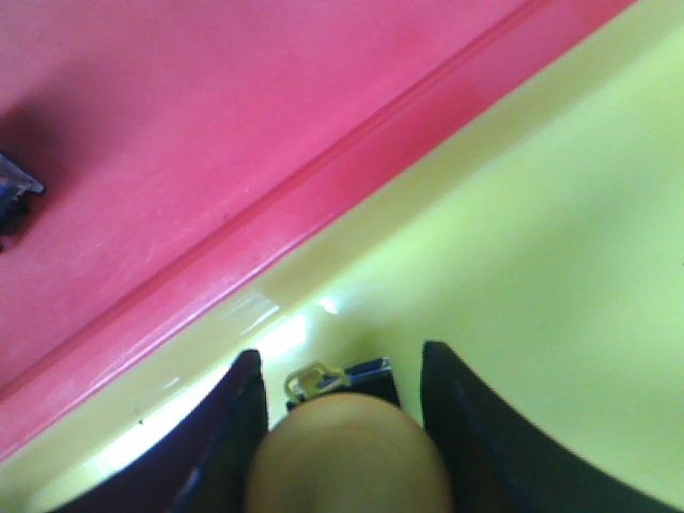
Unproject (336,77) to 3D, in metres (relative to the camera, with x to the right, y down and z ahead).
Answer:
(-0.003, -0.057, 0.179)

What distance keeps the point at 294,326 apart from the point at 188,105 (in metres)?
0.09

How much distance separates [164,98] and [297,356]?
0.10 metres

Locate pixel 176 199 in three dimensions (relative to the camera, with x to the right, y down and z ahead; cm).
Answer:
(-5.8, -1.6, 18.0)

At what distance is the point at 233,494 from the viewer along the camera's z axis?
0.09 meters

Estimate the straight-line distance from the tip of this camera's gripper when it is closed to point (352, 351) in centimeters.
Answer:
5.2

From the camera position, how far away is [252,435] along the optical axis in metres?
0.10

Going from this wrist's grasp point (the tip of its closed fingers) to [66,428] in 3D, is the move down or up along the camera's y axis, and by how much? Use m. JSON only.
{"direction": "down", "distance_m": 0.022}

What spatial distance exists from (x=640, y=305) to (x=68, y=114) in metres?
0.20

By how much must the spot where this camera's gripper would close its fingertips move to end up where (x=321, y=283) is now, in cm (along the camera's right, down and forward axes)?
(-0.9, -1.9, 5.4)

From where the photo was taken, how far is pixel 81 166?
18.4cm

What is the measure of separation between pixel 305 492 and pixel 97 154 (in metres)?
0.14

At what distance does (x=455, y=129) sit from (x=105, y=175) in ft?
0.39

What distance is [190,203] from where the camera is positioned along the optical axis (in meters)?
0.18

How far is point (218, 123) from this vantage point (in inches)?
7.12

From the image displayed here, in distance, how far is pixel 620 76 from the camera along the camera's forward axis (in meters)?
0.17

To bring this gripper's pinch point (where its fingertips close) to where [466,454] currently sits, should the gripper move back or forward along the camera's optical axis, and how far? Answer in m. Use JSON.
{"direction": "back", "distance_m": 0.032}

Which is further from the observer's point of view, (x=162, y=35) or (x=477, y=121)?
(x=162, y=35)

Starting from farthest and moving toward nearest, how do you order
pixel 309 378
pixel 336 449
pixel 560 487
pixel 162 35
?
pixel 162 35 > pixel 309 378 > pixel 336 449 > pixel 560 487

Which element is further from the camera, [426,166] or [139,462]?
[426,166]

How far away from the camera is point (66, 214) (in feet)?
0.60

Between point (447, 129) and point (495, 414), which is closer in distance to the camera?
point (495, 414)

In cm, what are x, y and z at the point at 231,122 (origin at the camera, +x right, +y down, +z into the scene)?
(-3.9, -4.2, 18.0)

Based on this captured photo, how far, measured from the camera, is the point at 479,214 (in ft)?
0.55

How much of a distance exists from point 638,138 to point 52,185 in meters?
0.20

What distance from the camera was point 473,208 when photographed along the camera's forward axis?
0.17 meters

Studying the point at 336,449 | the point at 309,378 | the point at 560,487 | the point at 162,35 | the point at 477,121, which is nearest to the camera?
the point at 560,487
